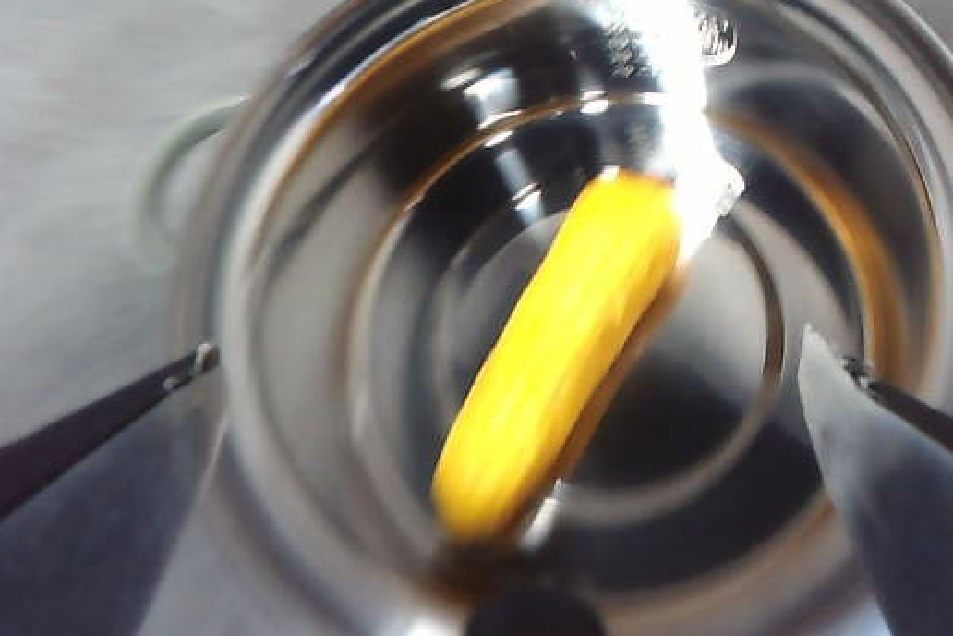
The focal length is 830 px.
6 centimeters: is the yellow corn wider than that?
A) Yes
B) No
B)
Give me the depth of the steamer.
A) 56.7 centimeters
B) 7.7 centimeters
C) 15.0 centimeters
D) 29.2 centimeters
D)
